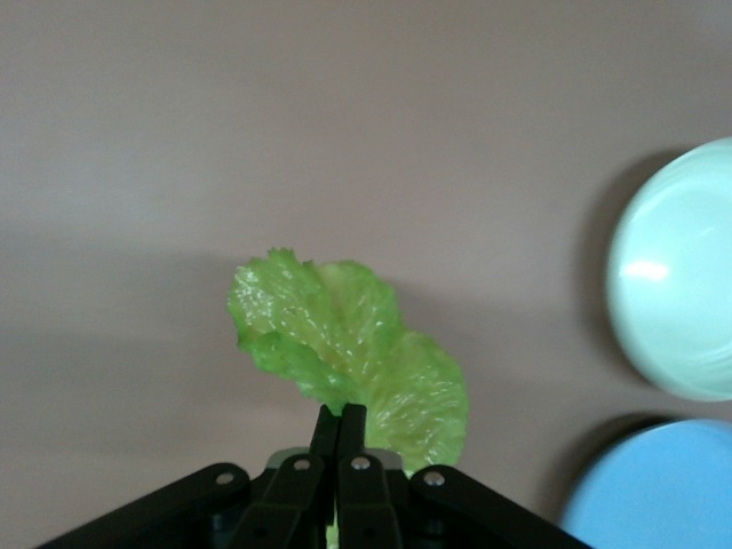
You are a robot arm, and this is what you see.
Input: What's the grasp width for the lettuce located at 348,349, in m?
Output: ~0.049 m.
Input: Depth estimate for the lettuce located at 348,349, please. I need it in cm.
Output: ~16.2 cm.
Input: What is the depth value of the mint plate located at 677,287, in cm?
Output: ~35.4 cm.
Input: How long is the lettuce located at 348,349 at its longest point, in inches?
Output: ~4.2 in.
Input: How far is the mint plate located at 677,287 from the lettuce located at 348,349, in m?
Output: ~0.321 m.
